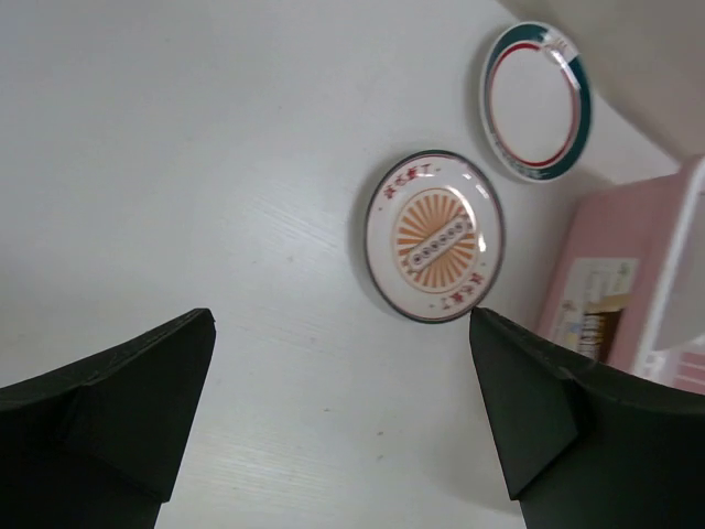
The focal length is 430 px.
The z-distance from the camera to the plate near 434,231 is 46 centimetres.
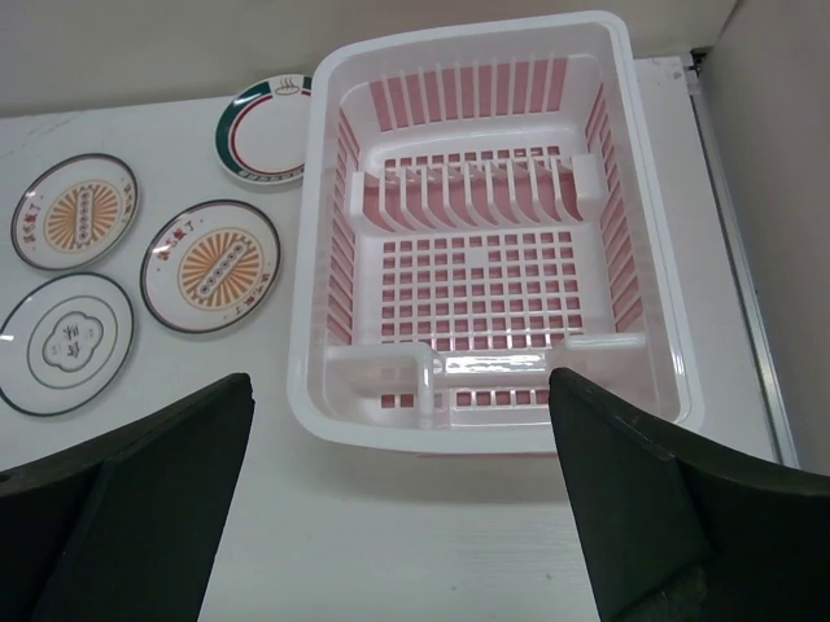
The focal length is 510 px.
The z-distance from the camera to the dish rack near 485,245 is 58 centimetres.
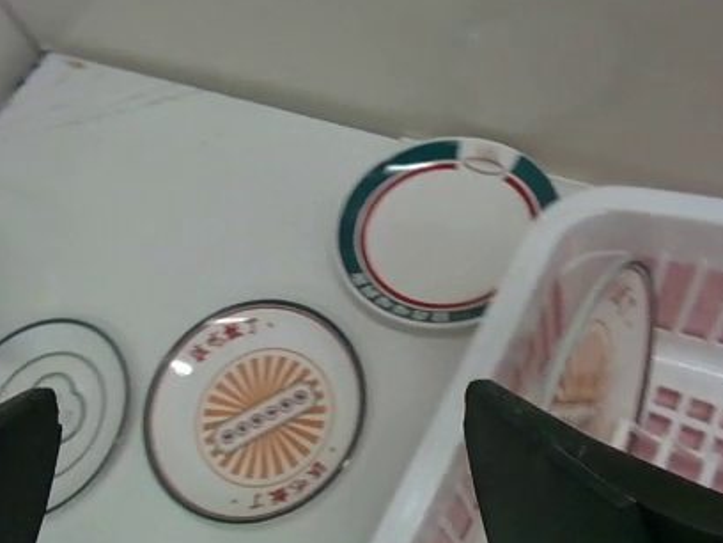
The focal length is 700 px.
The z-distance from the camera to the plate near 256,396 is 55 centimetres.
